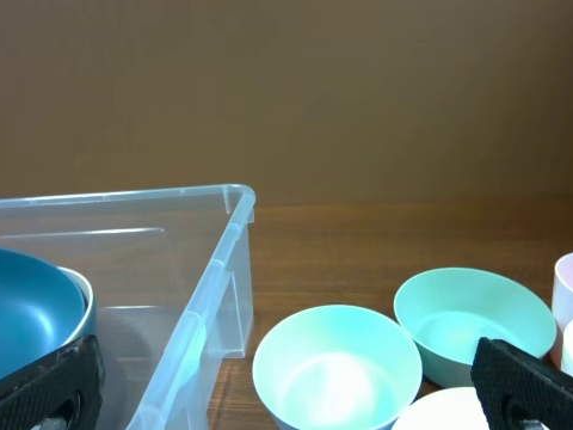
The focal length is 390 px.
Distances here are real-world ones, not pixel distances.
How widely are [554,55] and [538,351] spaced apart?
42.2 centimetres

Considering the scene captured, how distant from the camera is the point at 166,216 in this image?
375 millimetres

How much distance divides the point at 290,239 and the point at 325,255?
0.07m

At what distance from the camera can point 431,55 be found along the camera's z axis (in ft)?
1.70

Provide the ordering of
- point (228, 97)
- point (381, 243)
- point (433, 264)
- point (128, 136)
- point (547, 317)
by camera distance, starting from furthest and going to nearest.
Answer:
point (128, 136) > point (228, 97) > point (381, 243) > point (433, 264) > point (547, 317)

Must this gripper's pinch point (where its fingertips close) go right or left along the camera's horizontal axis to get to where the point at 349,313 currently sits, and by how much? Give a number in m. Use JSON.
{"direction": "right", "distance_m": 0.050}

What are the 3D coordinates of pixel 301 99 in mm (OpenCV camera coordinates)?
(22, -168, 564)

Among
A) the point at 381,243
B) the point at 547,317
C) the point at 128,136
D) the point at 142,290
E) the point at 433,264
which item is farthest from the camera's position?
the point at 128,136

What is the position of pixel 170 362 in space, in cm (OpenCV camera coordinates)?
(-5.5, 7.0, 18.5)

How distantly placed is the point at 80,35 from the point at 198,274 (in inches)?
16.19

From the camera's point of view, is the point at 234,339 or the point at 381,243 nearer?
the point at 234,339

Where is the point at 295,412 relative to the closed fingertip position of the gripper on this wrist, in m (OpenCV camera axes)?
(0.004, 0.114, 0.195)

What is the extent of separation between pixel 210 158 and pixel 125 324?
30.1cm

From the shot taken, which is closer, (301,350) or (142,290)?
(301,350)

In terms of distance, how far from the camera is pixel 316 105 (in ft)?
1.86

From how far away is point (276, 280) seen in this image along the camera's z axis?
0.46 m

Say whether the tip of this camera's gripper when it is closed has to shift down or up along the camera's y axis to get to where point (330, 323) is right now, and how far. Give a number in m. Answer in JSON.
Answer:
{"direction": "down", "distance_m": 0.057}

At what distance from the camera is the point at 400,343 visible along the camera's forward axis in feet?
0.96

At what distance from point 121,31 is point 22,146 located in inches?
10.61

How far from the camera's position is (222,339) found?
33.3cm

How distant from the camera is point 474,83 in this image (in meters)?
0.53

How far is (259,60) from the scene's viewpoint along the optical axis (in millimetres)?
547

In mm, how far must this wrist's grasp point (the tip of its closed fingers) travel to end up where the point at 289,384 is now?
238

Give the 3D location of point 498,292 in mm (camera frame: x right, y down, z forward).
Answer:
(190, 69, 340)

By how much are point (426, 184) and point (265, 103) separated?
0.28 metres

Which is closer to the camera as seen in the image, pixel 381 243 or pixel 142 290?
pixel 142 290

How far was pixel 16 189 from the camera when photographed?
2.257ft
